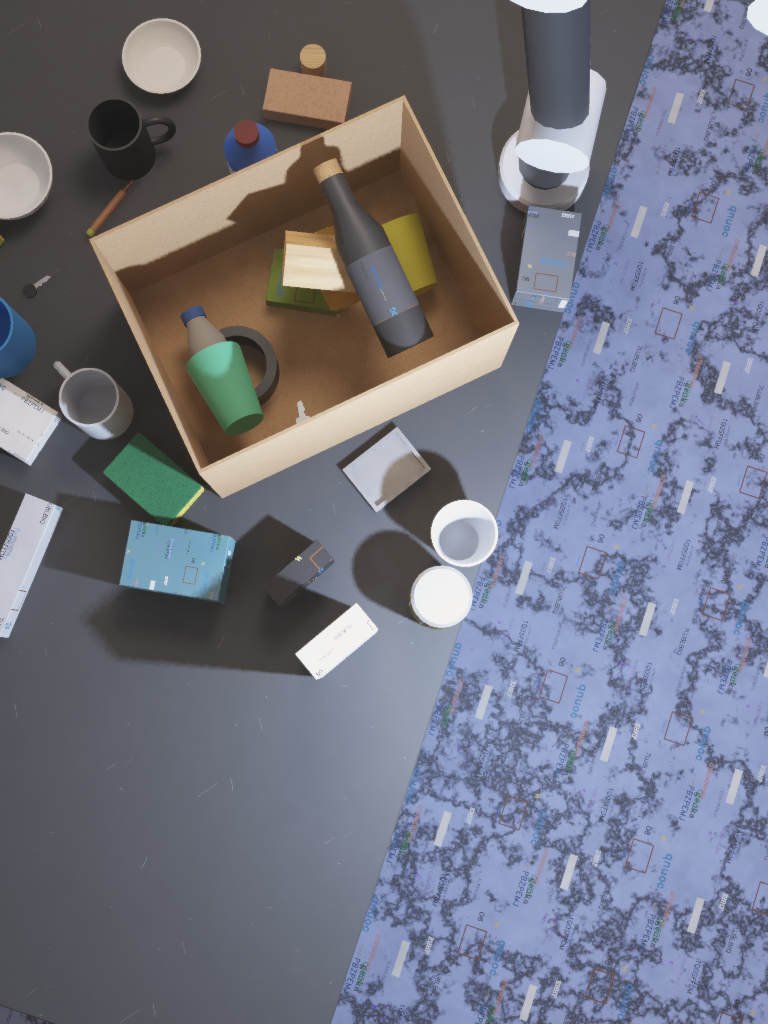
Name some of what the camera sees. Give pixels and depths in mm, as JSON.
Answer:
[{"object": "box", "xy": [336, 642], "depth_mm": 1443}]

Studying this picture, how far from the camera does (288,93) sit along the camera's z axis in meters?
1.683

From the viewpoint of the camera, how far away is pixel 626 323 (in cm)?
244.5

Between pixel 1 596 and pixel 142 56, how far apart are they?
29.09 inches

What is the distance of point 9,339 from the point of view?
156.6cm

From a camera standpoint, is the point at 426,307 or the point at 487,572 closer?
the point at 426,307

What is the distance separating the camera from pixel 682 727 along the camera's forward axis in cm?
235.9

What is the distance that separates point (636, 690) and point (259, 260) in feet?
3.734

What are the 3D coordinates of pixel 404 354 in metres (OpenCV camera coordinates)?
(0.027, -0.205, 1.672)

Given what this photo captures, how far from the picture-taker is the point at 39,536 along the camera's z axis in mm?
1605

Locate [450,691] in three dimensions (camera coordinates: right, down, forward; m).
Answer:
(0.123, 0.331, 2.363)

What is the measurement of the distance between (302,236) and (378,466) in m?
0.309

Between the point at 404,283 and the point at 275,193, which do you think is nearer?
the point at 404,283

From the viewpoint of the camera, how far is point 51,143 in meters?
1.705

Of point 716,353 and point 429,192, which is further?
point 716,353

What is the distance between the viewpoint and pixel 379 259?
145.7cm

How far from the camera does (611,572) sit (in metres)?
2.390

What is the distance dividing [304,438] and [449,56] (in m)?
0.591
